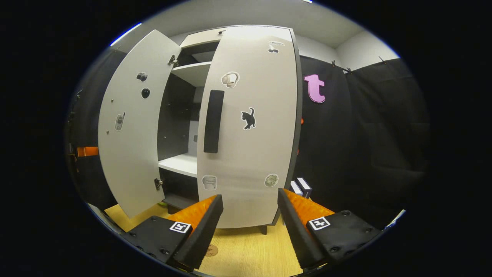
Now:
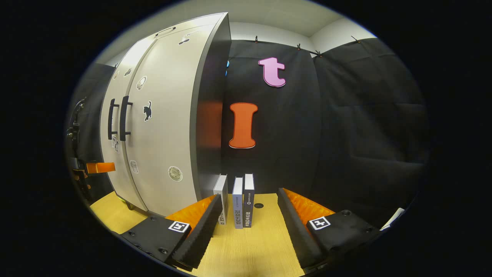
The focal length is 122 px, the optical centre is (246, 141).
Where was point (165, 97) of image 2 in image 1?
[270, 111]
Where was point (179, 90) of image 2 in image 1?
[284, 107]
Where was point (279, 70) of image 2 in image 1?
[320, 87]
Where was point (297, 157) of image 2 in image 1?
[330, 165]
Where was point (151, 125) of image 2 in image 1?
[253, 134]
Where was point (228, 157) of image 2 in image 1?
hidden
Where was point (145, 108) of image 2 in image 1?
[244, 114]
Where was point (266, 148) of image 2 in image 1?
[308, 156]
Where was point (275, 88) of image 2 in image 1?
[317, 104]
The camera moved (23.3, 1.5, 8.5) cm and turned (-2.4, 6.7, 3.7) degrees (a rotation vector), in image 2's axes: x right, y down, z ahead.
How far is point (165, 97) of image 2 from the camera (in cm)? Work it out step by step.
Same point in image 1: (270, 111)
Lens distortion: too large to triangulate
Estimated depth ≈ 24.9 cm
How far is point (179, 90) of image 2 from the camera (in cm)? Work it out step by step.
Same point in image 1: (284, 107)
Lens distortion: too large to triangulate
Estimated depth ≈ 25.0 cm
